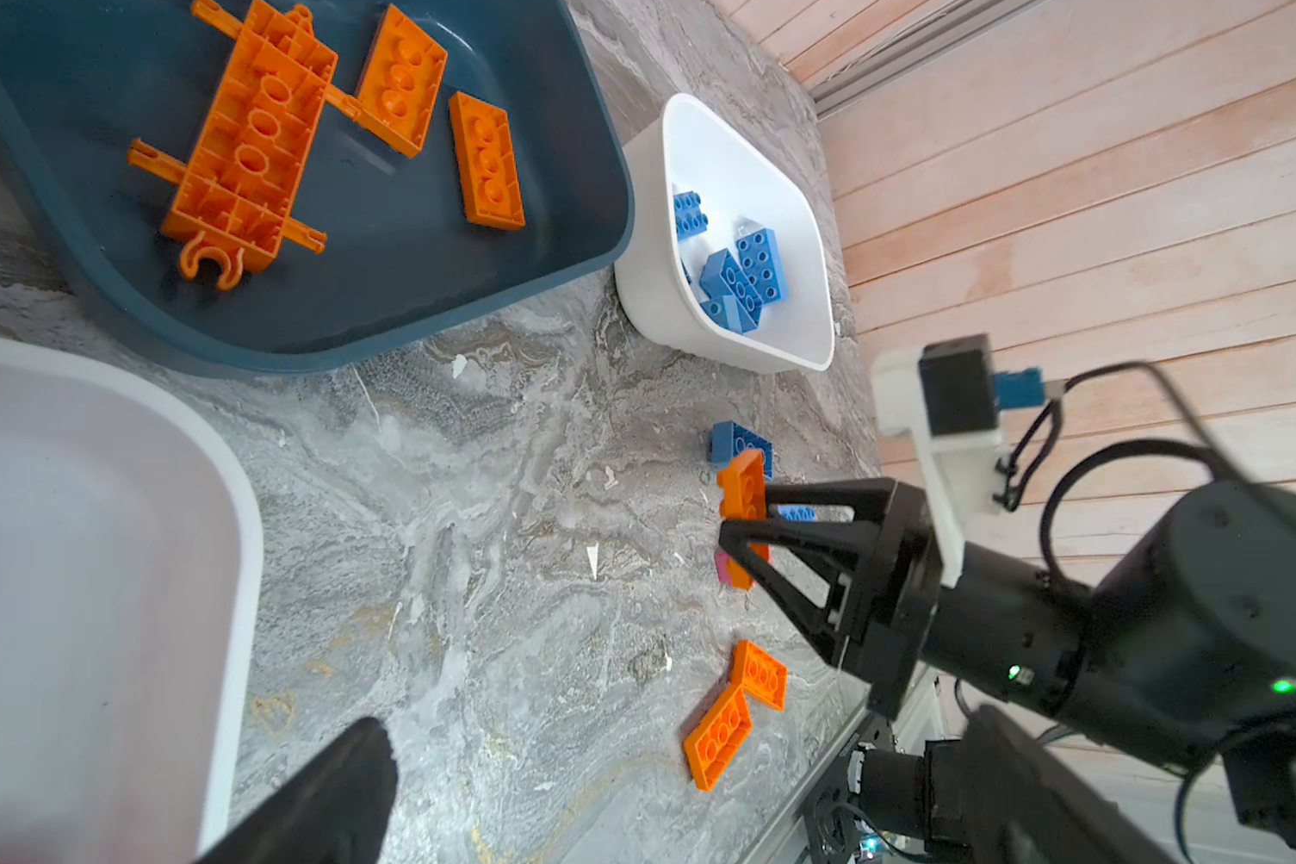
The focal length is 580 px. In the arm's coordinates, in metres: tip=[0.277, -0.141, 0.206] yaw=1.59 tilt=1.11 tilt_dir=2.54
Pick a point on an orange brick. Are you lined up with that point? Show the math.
Orange brick: at (717, 737)
Where the gripper would land if lowered straight down: (258, 690)
Offset right in the image ≈ 0.280 m
Offset up in the image ≈ -0.044 m
Image right, in the arm's axes = (cos(yaw), sin(yaw)) = (cos(1.59), sin(1.59)) = (-0.019, 1.000)
Image up, in the arm's axes = (-sin(yaw), cos(yaw)) = (-1.000, -0.019)
Move = offset right × image right + offset up × image up = 0.280 × (-0.019, 1.000) + (-0.044) × (-1.000, -0.019) = (0.039, 0.281) m
Goal = tip + move = (0.277, -0.141) + (0.039, 0.281) = (0.316, 0.140) m
Length of the move = √(0.039² + 0.281²) = 0.284 m
Lined up (within 0.02 m)? 0.284 ≥ 0.02, so no
